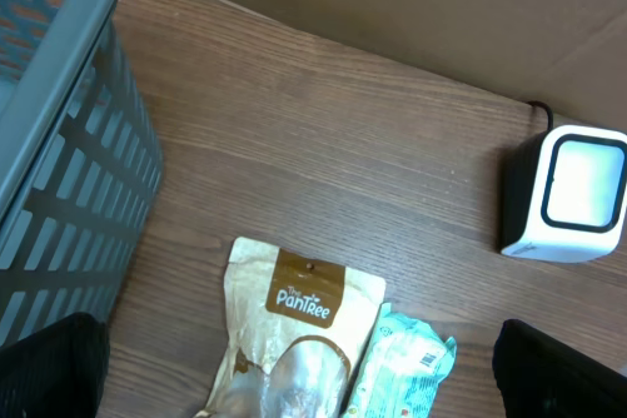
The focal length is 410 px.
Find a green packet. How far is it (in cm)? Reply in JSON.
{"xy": [409, 359], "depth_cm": 37.4}
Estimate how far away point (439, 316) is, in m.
0.406
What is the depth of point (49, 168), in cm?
19.2
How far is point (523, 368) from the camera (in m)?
0.084
